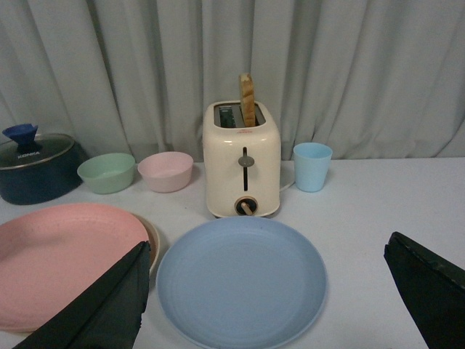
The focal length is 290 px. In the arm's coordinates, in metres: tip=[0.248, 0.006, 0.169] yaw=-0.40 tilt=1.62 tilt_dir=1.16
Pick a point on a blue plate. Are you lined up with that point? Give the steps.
Blue plate: at (240, 280)
Where the gripper would land if lowered straight down: below the picture
Gap right in the picture ≈ -0.006 m
Gap up in the picture ≈ 0.212 m
Picture right, in the arm's axes = (cos(yaw), sin(yaw)) = (cos(-0.40), sin(-0.40)) = (0.921, -0.389)
Picture up, in the arm's axes = (-sin(yaw), cos(yaw)) = (0.389, 0.921)
Move = gap right * picture right + gap up * picture up = -0.006 * (0.921, -0.389) + 0.212 * (0.389, 0.921) = (0.077, 0.198) m
New position = tip + move = (0.248, 0.006) + (0.077, 0.198) = (0.325, 0.204) m
Length of the move = sqrt(0.077^2 + 0.198^2) = 0.212 m
Lined up (within 0.02 m)? 0.212 >= 0.02, so no
